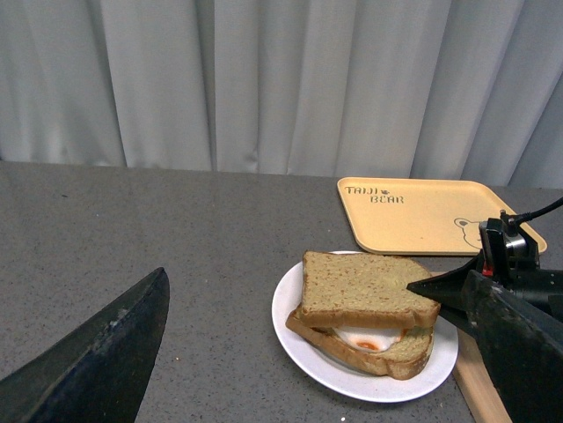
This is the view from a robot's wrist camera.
What depth would a depth sensor at the camera report for the point at (66, 159) (mm)? Tell me briefly.
Depth: 723 mm.
Is the point at (69, 410) in front of the point at (234, 59), as seen from the camera? (Y/N)
Y
Estimate the true distance between the point at (408, 164) and the point at (69, 410). Give it in mm. Tell me briefly.
Best guess: 726 mm.
In this picture, how far from the camera is the point at (472, 97) (mm)? Answer in a sentence.
It's about 633 mm away.
distance camera the point at (369, 360)
Give it in mm. Tell me briefly.
Maybe 341 mm.
